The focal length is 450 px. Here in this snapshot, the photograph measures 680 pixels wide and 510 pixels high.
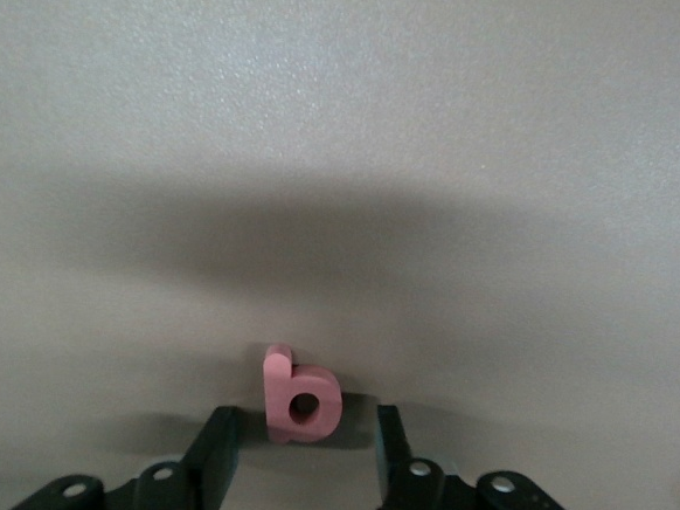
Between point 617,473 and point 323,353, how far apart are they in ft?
0.421

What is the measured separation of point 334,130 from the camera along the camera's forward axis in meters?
0.137

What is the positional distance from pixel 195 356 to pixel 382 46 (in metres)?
0.113

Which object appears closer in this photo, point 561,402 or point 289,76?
point 289,76

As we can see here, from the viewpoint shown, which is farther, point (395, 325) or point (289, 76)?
point (395, 325)

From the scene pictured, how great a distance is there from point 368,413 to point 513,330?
0.192ft

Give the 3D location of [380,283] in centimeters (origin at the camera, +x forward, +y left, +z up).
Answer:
(15.0, -1.3, -0.9)

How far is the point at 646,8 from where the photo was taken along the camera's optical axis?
0.136 meters

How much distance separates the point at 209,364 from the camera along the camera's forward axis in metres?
0.151

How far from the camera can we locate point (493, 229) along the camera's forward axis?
14.9 centimetres

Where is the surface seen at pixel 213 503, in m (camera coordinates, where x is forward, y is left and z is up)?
(0.129, 0.037, -0.072)

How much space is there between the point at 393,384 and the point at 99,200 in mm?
113

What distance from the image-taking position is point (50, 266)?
0.138m

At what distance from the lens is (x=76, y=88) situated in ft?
0.417

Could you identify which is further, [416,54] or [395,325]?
[395,325]

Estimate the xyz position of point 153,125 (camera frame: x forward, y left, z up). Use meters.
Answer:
(0.132, 0.055, 0.038)

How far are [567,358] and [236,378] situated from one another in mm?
118

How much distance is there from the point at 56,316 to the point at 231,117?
8.4 cm

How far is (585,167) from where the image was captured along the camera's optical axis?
147 mm

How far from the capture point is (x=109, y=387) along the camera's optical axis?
149mm

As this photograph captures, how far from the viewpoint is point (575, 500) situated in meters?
0.179
